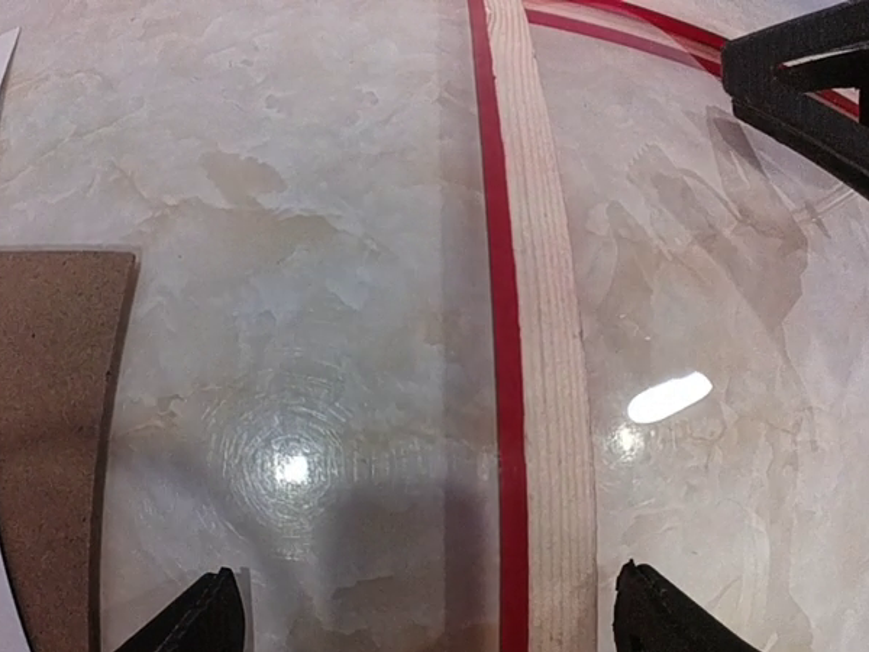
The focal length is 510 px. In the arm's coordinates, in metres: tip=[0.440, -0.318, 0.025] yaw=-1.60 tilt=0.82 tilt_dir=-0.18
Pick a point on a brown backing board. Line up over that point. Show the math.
Brown backing board: pixel (49, 307)
Spot straight below the gripper: (415, 593)
Gap right in the picture: about -0.098 m
Gap up in the picture: about 0.065 m
Picture right, in the arm's axes = (cos(yaw), sin(yaw)) = (cos(-1.60), sin(-1.60)) = (-0.029, -1.000)
Picture up, in the arm's axes = (-sin(yaw), cos(yaw)) = (1.000, -0.029)
Move = gap right * picture right + gap up * picture up = -0.098 * (-0.029, -1.000) + 0.065 * (1.000, -0.029) = (0.068, 0.096) m
New position = tip + move = (0.440, -0.318) + (0.068, 0.096) = (0.508, -0.222) m
Length of the move = sqrt(0.068^2 + 0.096^2) = 0.118 m
Lined up before the move (within 0.02 m)? 0.118 >= 0.02, so no
